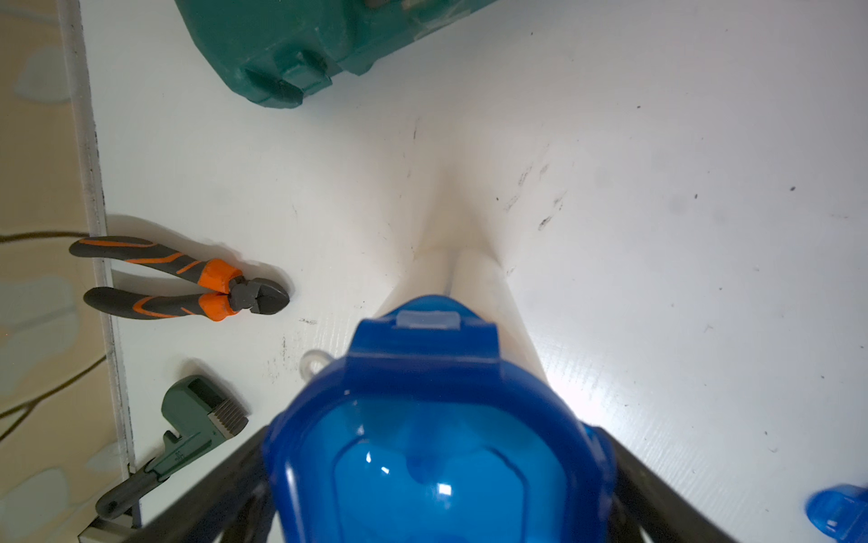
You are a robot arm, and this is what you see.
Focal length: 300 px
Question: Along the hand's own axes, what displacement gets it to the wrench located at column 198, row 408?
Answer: Left 0.188 m, then down 0.114 m, then forward 0.108 m.

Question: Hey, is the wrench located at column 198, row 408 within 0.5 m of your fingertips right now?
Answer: Yes.

